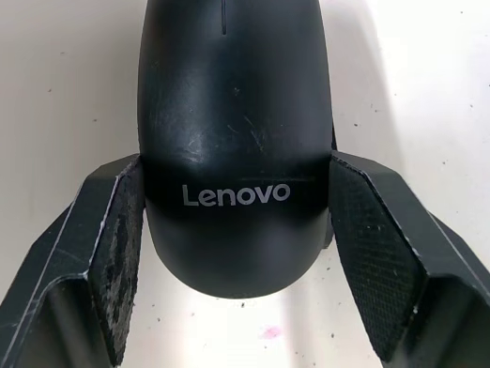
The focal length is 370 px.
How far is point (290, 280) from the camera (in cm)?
9.3
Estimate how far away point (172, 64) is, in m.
0.095
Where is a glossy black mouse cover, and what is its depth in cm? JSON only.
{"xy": [236, 121], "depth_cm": 8.7}
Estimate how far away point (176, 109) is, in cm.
9.1
